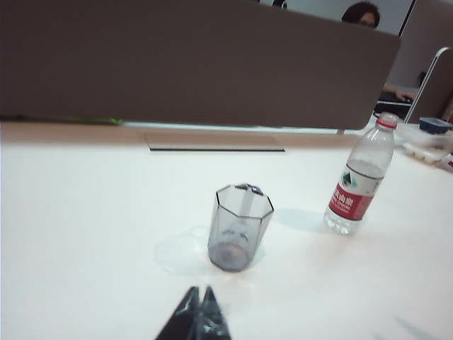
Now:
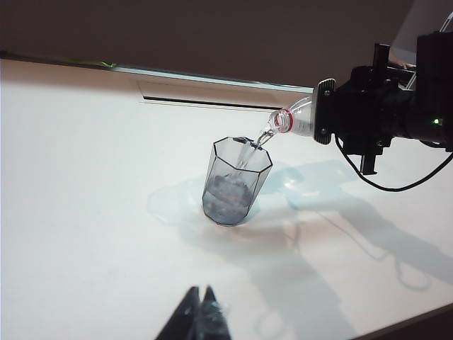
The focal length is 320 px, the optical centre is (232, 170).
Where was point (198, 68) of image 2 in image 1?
[201, 118]
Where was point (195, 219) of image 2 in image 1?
[201, 267]
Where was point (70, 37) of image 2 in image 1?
[82, 99]
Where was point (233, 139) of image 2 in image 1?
[235, 187]
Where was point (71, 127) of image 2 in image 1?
[82, 182]
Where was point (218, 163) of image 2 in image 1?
[221, 212]
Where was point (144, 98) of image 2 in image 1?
[151, 149]
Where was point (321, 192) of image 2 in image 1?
[326, 232]
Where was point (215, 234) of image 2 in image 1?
[222, 282]
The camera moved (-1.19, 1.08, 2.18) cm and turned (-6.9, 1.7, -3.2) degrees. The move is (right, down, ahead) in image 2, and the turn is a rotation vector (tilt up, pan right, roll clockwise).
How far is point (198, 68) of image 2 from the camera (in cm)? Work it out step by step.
Same point in image 1: (201, 118)
Lens distortion: small
Corrected for the turn = (201, 118) rotated by (6.9, -1.7, 3.2) degrees = (195, 75)
Shift in y = 75 - 68 = 7 px, too small to triangulate
Estimated depth ≈ 85.0 cm
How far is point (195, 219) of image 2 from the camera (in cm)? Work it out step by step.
Same point in image 1: (201, 267)
Lens distortion: small
Corrected for the turn = (201, 267) rotated by (6.9, -1.7, 3.2) degrees = (188, 224)
Shift in x = 188 - 195 = -7 px, too small to triangulate
Estimated depth ≈ 44.4 cm
